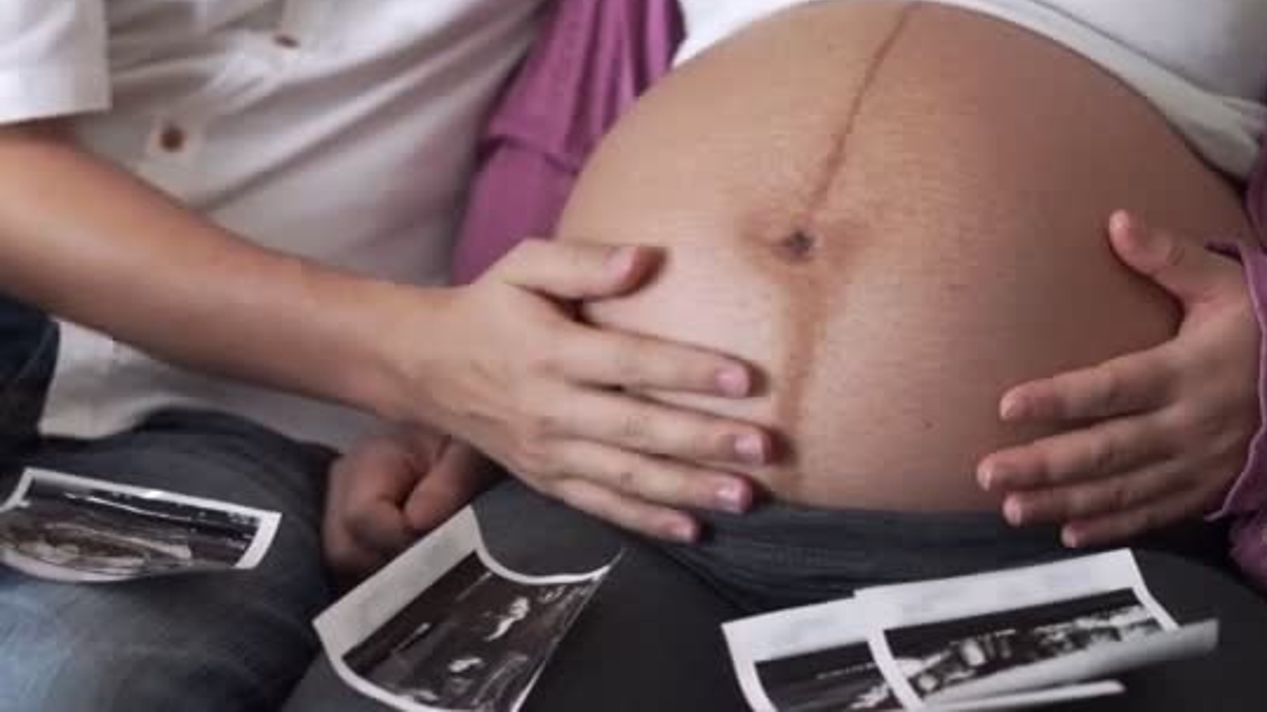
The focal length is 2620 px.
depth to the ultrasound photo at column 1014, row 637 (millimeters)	920
